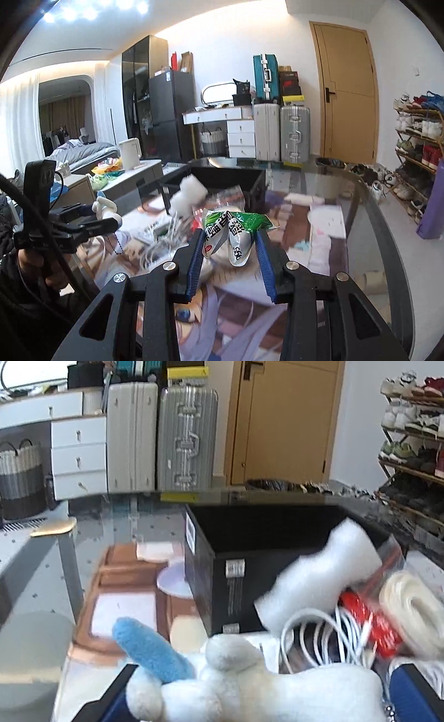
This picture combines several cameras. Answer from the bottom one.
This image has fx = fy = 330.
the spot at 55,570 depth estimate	34.2 cm
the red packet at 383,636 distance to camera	20.1 cm
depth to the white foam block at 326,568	20.4 cm
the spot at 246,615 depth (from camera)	23.5 cm
